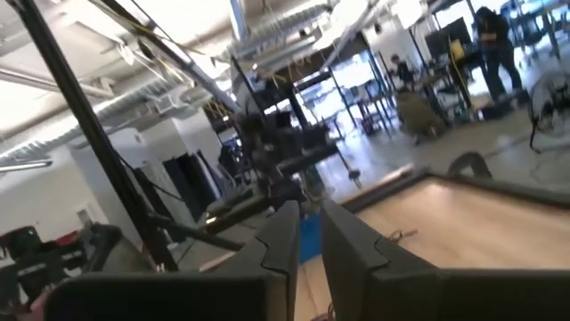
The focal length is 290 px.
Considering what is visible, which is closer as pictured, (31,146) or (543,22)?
(543,22)

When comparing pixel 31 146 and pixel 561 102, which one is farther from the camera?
pixel 31 146

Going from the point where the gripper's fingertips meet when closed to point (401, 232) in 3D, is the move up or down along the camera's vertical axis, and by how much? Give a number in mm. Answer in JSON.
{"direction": "down", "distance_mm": 118}

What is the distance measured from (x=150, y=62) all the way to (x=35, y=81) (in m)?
1.426

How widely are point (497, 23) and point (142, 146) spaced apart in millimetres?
5685

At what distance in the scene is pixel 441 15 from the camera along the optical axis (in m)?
4.372

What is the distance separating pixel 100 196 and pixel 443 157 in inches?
206.36

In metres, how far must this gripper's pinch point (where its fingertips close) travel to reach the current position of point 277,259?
0.048

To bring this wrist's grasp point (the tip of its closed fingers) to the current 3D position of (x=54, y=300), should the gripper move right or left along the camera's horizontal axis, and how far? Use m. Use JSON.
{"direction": "left", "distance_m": 0.039}

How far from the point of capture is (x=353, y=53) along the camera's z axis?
513.5 centimetres

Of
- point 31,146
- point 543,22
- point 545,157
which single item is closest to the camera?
point 545,157

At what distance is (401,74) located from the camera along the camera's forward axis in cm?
478.2

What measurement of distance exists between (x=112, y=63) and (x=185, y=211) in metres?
2.730

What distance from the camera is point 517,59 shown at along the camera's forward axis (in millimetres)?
3801

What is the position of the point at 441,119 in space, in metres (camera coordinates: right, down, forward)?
(2.390, -0.645, 4.330)

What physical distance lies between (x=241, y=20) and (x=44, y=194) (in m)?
4.189

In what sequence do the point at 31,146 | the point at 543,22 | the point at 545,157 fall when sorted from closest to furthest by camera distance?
the point at 545,157
the point at 543,22
the point at 31,146

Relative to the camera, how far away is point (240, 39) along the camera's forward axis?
14.808 ft

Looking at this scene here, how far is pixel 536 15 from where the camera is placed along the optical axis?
3.710 m

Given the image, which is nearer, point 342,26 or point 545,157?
point 545,157

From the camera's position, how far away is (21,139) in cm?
424.0

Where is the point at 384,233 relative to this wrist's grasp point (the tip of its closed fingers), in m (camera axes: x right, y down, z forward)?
(0.198, 0.126, 0.482)

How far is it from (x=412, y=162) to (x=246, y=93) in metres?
3.181

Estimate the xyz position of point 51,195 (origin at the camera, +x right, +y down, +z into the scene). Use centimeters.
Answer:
(-377.8, 53.7, 467.0)

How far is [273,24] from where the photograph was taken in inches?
180.37

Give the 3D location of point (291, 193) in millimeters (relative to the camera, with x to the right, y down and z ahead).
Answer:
(23, 77, 742)

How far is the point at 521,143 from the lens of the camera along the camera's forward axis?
281.2cm
